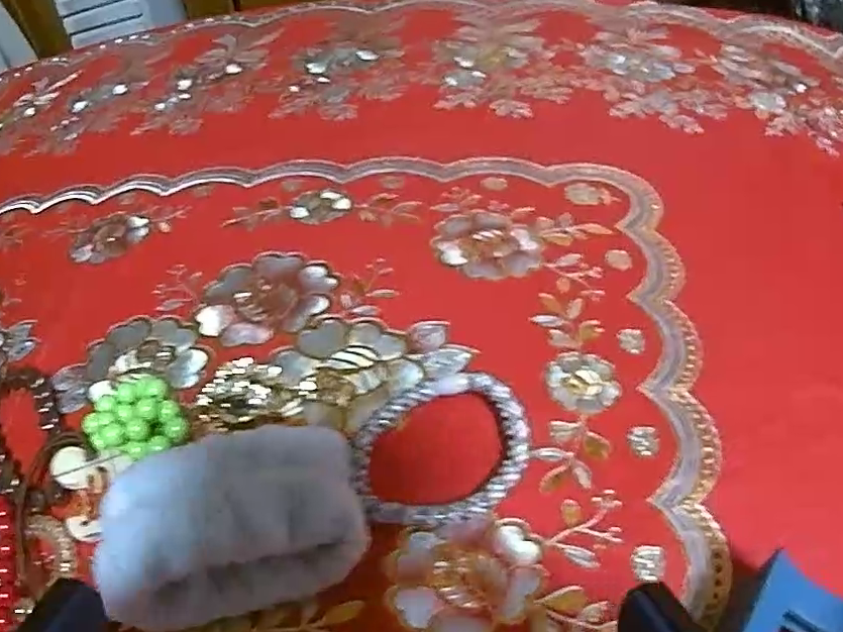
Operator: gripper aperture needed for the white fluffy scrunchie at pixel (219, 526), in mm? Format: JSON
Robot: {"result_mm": 55}
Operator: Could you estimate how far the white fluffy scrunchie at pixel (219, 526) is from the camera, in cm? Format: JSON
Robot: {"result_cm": 16.5}
